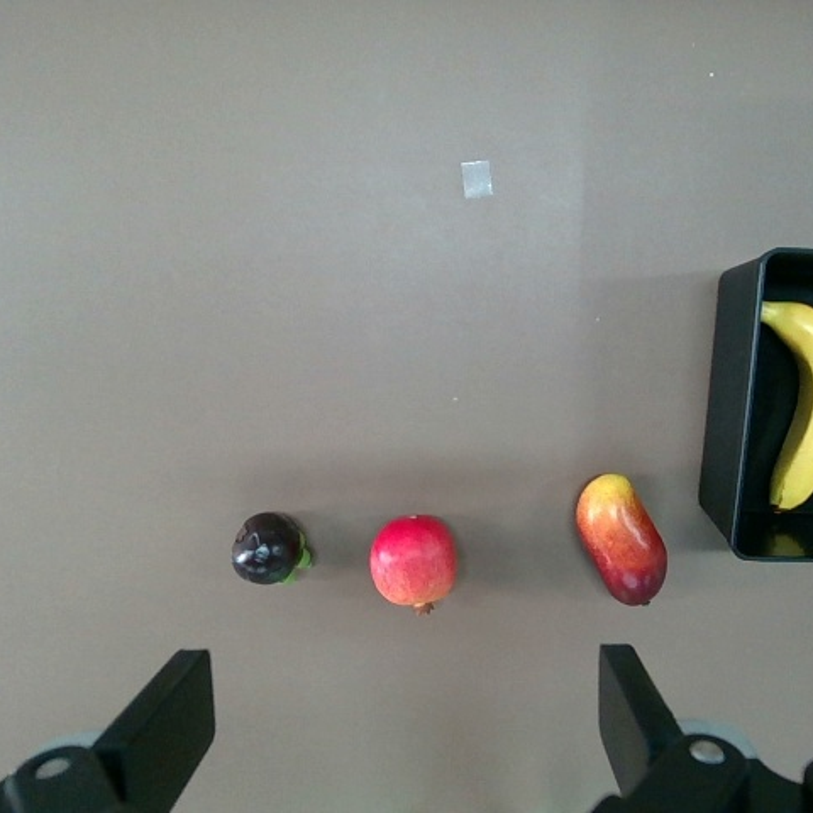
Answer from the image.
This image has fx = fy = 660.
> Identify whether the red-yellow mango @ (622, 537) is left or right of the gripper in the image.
Right
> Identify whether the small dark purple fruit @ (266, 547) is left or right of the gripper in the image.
Left
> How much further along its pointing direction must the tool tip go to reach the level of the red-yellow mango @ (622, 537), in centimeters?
About 39.0 cm
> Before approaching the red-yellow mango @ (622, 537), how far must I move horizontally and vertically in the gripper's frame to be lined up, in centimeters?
Right: 15.6 cm / down: 7.8 cm
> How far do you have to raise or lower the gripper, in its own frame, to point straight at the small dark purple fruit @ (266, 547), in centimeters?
Down: 8.6 cm
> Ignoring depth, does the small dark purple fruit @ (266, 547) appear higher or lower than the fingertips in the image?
Higher
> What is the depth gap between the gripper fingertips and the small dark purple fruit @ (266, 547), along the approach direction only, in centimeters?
About 38.8 cm
